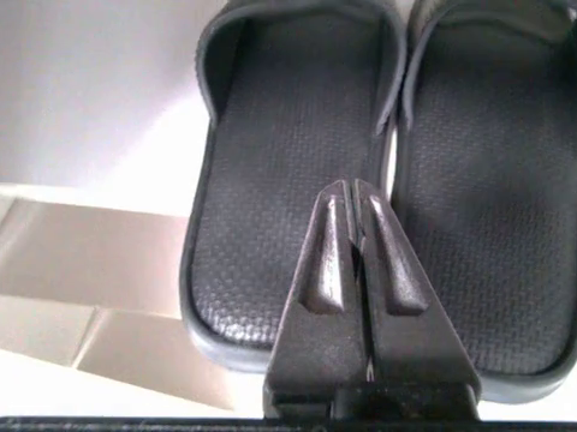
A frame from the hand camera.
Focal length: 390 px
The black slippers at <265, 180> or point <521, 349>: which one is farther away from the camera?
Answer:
The black slippers at <265, 180>.
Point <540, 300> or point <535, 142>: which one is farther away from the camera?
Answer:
Point <535, 142>.
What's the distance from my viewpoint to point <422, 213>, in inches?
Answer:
6.7 inches.
